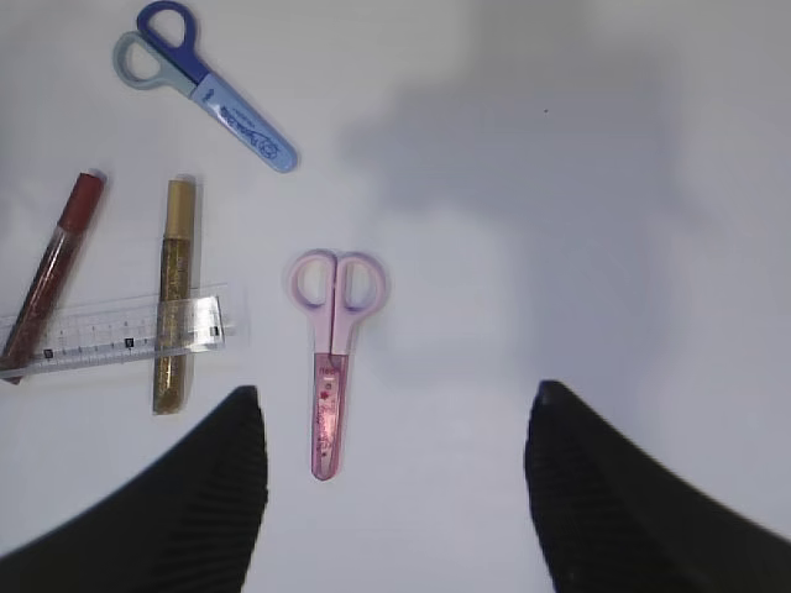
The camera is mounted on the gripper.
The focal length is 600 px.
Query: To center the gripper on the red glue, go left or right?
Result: left
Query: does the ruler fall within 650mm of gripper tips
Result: Yes.
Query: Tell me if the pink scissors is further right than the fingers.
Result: No.
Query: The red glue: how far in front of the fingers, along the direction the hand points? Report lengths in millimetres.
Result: 223
